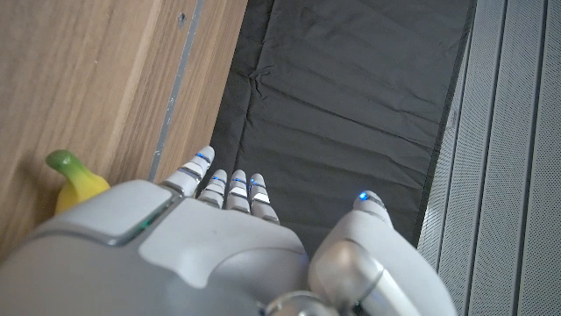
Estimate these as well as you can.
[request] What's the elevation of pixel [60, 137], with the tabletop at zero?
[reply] Approx. 0.0 centimetres.
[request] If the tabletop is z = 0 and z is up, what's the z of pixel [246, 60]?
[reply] Approx. 2.2 centimetres.
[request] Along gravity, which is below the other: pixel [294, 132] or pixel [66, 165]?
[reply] Pixel [66, 165].
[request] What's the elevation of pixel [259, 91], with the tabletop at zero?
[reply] Approx. 8.5 centimetres.
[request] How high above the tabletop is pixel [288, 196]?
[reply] Approx. 26.0 centimetres.
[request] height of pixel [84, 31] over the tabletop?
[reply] Approx. 0.0 centimetres.
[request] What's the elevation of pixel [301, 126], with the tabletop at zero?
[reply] Approx. 24.9 centimetres.
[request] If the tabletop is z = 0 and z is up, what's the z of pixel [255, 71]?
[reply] Approx. 5.7 centimetres.
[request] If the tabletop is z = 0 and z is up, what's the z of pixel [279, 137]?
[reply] Approx. 18.3 centimetres.
